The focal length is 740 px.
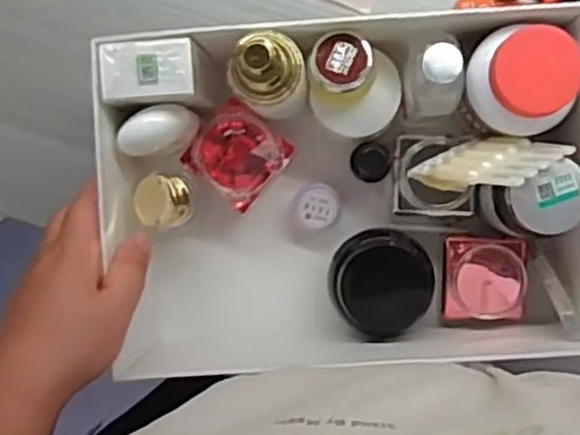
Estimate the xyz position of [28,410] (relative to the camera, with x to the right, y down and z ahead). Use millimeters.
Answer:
(-132, 97, 384)

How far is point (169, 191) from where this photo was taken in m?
0.461

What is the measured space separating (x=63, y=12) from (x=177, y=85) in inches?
7.61

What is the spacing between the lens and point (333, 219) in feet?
1.719

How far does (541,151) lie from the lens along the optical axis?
1.394 ft

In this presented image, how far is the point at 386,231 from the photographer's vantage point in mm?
507

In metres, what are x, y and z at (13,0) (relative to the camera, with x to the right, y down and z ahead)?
(-0.209, -0.165, 0.568)

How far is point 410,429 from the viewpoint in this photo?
12.83 inches

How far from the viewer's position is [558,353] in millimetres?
428

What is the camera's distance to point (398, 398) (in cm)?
36.7

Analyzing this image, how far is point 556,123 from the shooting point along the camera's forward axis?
433 mm

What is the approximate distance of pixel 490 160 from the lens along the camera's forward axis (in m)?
0.429

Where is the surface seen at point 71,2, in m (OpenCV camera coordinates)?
(-0.164, -0.163, 0.563)

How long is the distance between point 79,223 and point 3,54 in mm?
210
